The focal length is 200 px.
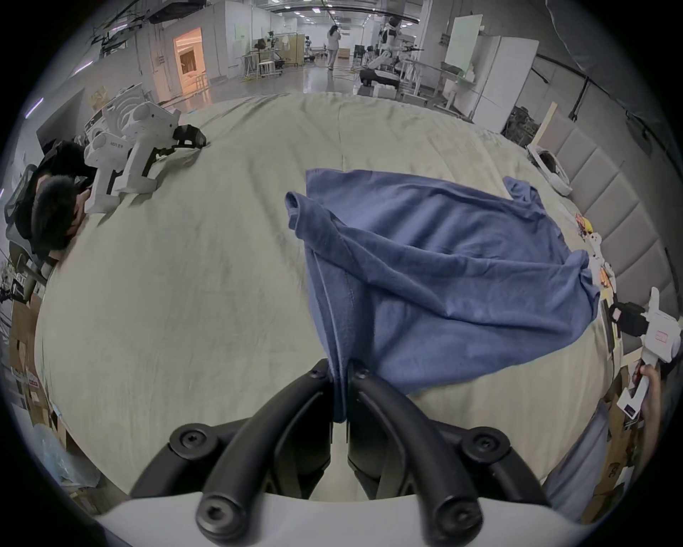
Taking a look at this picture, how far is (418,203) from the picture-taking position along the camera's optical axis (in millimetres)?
249

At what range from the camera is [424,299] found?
7.13 inches

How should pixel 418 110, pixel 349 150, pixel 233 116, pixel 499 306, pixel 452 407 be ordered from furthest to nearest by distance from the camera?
pixel 418 110 > pixel 233 116 > pixel 349 150 > pixel 499 306 > pixel 452 407

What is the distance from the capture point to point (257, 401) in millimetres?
138

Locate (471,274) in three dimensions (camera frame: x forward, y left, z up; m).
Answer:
(0.204, -0.151, 0.000)

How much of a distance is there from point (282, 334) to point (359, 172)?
0.785ft

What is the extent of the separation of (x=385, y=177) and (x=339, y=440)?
0.321 m

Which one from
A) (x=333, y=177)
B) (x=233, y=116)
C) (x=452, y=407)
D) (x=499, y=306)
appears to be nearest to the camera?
(x=452, y=407)

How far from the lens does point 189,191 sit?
0.824 feet

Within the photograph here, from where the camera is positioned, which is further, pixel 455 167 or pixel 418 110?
pixel 418 110

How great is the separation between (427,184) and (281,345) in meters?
0.292

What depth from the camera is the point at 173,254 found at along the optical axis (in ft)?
0.642

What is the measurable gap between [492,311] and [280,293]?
0.228m

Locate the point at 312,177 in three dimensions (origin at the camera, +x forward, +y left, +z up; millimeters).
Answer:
(267, 41, 139)

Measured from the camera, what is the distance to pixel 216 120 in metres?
0.418

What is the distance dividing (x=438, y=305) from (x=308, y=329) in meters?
0.126

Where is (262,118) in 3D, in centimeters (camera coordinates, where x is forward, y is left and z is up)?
(40.0, 20.7, 41.0)

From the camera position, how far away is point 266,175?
0.269 meters

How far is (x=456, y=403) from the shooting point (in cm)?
14.5

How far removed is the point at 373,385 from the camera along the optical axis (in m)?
0.076

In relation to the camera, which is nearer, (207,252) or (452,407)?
(452,407)

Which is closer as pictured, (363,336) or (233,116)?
(363,336)

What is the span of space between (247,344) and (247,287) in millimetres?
56
